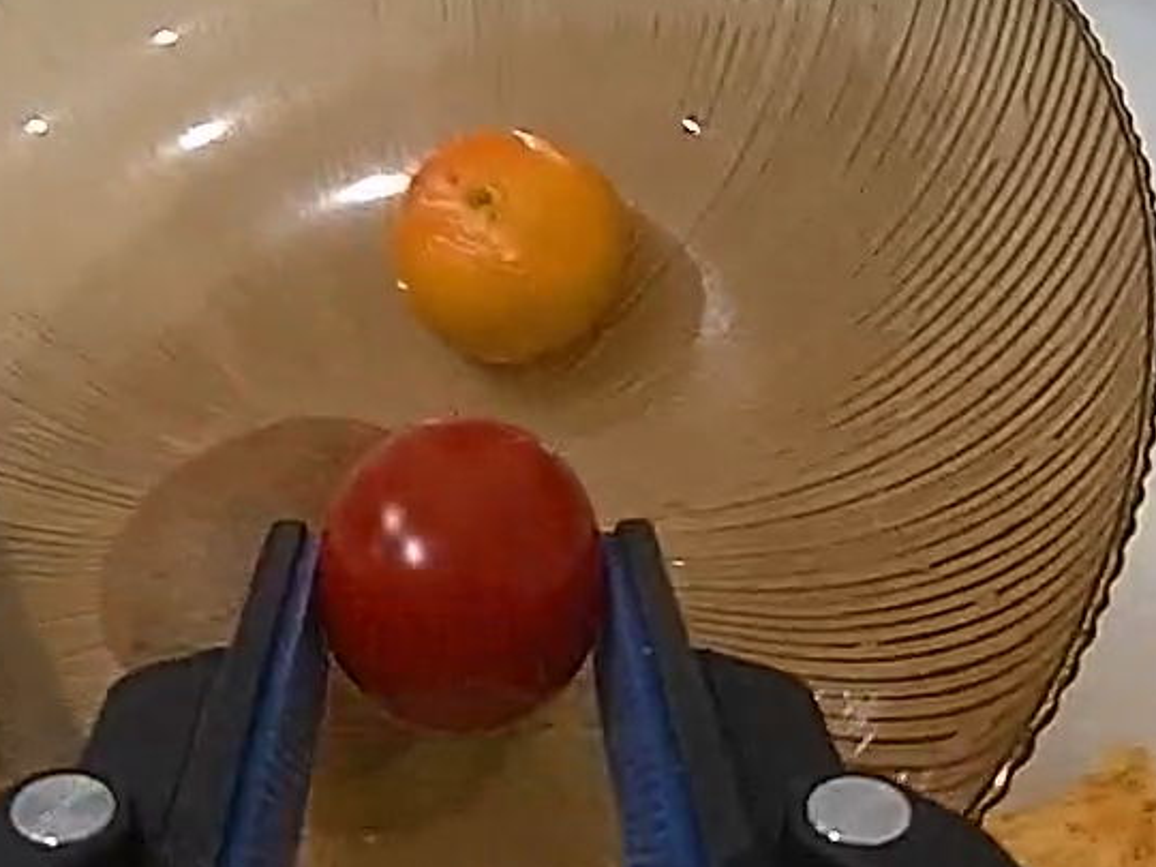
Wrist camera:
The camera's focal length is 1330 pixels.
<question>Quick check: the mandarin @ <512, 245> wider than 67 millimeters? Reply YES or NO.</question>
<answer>NO</answer>
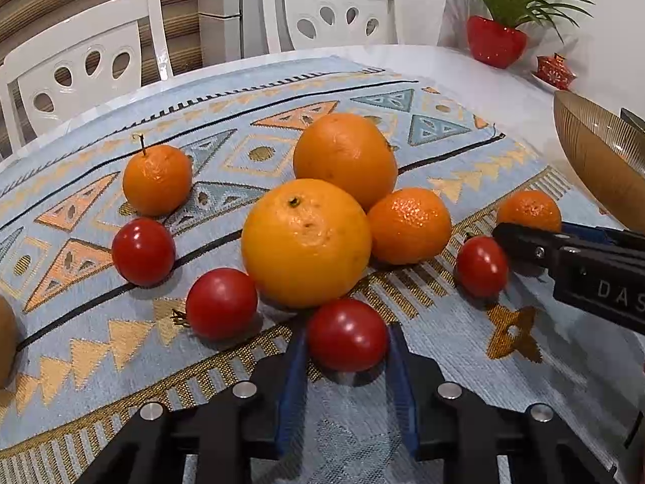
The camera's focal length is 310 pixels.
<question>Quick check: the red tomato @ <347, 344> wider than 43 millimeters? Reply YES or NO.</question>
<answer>NO</answer>
